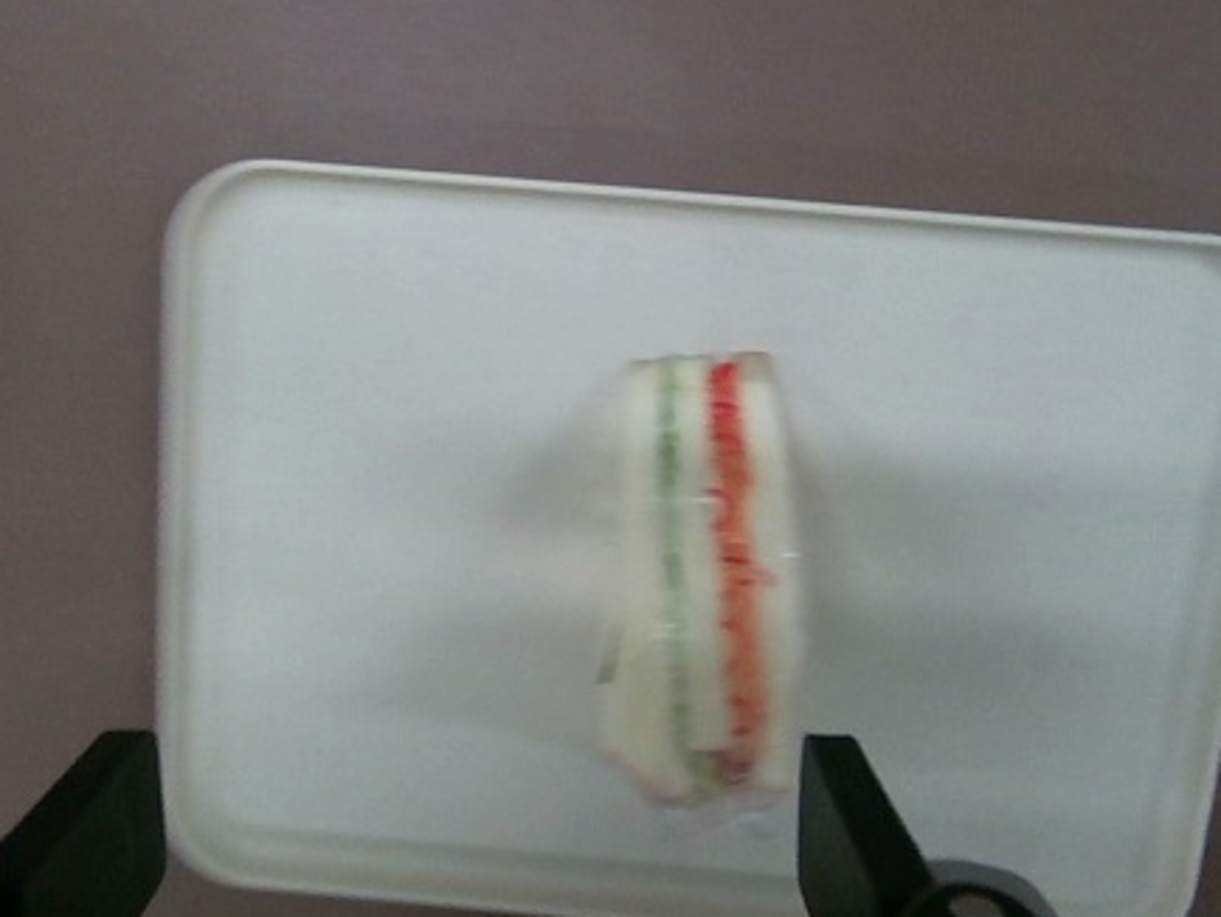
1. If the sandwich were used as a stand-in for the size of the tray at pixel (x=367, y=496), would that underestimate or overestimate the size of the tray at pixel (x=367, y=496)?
underestimate
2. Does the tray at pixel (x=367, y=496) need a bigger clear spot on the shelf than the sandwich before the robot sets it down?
yes
